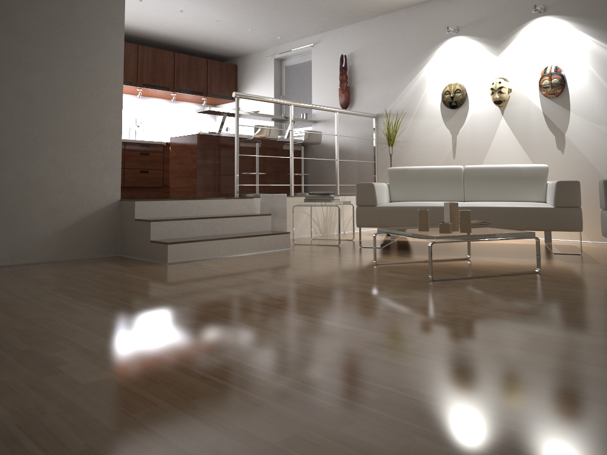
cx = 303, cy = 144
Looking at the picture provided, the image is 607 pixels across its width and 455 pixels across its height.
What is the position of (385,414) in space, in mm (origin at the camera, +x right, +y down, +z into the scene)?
(190, 631, 1213)

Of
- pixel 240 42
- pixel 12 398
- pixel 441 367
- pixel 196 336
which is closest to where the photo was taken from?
pixel 12 398

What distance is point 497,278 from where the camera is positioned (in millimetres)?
3028

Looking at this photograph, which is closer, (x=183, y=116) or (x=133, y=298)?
(x=133, y=298)

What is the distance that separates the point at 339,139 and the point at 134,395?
6.03 m

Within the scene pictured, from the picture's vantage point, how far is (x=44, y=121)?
12.7 feet

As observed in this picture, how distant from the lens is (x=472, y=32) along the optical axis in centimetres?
592

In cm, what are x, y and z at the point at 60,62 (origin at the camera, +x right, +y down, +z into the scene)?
(-186, -63, 399)

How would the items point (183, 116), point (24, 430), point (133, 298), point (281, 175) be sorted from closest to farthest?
1. point (24, 430)
2. point (133, 298)
3. point (281, 175)
4. point (183, 116)

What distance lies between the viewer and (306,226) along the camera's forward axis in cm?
575

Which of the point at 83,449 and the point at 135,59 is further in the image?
the point at 135,59

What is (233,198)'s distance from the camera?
476cm

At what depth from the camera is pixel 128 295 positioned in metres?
2.59

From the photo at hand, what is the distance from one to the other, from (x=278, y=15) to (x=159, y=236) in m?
3.82

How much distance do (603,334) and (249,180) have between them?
5315 millimetres

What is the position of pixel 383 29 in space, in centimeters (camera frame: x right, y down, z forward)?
(105, -151, 682)

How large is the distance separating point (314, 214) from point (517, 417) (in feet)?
15.4

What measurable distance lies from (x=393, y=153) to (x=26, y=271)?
4.42 m

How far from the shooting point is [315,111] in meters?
7.62

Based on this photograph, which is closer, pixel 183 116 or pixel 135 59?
pixel 135 59

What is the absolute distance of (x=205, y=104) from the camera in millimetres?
9234

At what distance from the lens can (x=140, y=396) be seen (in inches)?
52.3

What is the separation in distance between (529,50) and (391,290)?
3782 mm
